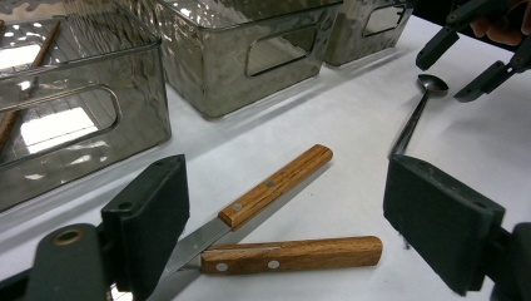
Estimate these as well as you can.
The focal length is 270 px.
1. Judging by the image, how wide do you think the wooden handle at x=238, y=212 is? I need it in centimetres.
1.4
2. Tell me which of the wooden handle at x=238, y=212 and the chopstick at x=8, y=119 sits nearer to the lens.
wooden handle
